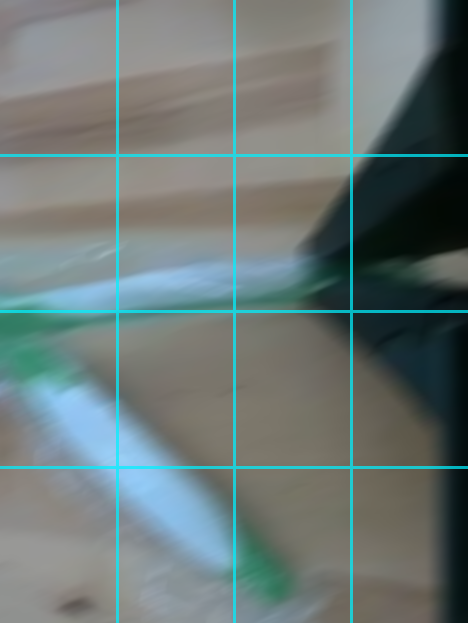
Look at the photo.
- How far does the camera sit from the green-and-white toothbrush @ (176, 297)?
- Somewhere near 0.124 m.
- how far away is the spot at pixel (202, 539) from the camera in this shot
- Somewhere near 0.102 m.
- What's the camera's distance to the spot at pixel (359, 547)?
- It's 0.099 m away.
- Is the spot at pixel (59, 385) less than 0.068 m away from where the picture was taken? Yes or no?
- no
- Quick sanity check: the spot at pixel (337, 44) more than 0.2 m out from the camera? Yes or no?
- no
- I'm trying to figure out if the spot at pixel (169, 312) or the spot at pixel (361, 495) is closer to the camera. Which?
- The spot at pixel (361, 495) is in front.
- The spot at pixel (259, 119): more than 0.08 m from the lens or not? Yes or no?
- yes
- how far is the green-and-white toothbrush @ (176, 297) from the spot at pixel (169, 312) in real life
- Roughly 0.005 m in a straight line.
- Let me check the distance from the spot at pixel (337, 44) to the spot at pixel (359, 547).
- Somewhere around 0.126 m.
